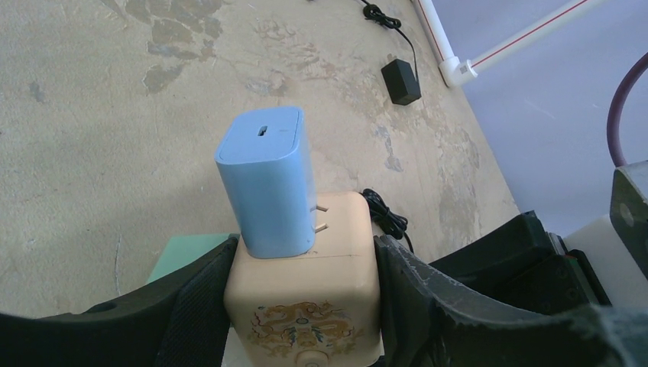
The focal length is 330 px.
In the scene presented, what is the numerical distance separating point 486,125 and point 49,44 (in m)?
0.688

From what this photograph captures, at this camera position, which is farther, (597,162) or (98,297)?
(597,162)

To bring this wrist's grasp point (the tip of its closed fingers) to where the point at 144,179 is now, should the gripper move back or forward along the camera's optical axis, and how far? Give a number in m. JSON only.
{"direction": "forward", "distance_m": 0.032}

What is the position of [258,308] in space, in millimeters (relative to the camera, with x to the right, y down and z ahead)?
(-24, 42, 112)

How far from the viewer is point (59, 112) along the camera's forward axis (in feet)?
0.533

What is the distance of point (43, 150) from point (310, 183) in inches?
5.23

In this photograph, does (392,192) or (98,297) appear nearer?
(98,297)

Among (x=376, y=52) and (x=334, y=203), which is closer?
(x=334, y=203)

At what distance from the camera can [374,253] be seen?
0.125 metres

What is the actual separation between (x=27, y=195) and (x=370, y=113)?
30.2 cm

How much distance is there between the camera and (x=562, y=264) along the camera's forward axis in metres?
0.153

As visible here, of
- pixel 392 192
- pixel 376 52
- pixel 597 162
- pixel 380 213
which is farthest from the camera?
pixel 597 162

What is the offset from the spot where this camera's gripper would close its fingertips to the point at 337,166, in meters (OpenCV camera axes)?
(0.015, -0.042, 0.151)

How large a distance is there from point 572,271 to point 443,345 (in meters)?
0.115

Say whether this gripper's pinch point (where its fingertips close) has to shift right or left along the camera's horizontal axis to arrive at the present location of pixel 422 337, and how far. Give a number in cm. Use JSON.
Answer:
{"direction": "right", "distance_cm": 3.2}

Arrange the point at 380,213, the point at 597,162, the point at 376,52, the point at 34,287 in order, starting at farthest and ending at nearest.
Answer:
the point at 597,162
the point at 376,52
the point at 380,213
the point at 34,287

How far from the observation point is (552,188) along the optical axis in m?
0.640

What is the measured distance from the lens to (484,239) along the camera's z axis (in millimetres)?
179

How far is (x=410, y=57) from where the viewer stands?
1.635 feet

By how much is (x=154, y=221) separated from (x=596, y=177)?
0.717m

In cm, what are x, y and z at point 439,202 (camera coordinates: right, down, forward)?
(13.9, 2.0, 41.6)

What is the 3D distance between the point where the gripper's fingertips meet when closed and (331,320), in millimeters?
41

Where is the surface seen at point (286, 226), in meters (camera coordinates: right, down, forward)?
(-0.015, 0.014, 0.113)

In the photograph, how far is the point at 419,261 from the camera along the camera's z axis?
0.112m

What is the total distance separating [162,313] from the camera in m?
0.072

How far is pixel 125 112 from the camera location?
0.606 ft

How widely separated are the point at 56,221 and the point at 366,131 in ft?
0.893
